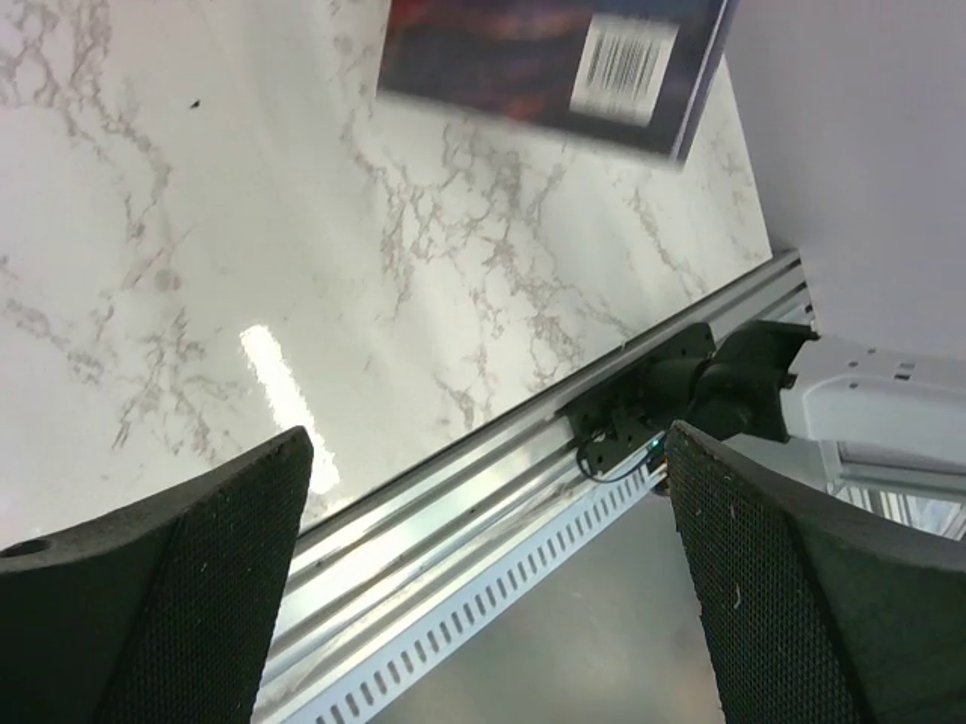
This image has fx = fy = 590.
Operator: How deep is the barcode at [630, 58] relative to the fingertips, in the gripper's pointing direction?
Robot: 16.5 cm
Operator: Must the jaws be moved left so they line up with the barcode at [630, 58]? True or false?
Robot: False
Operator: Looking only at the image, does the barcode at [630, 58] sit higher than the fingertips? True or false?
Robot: True
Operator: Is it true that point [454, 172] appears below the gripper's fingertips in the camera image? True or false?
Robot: False
